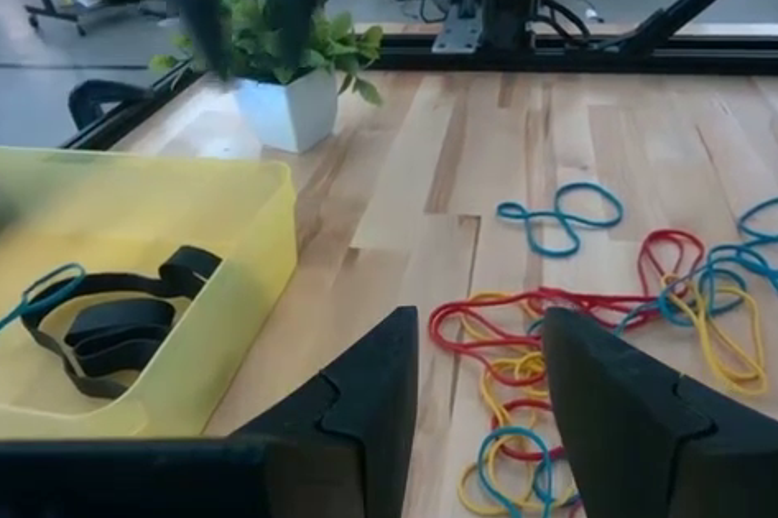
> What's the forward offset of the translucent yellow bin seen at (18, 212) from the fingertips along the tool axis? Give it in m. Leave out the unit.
0.275
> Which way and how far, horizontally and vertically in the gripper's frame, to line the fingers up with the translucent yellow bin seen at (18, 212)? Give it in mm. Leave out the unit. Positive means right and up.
[-319, -61]
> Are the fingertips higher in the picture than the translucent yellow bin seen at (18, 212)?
no
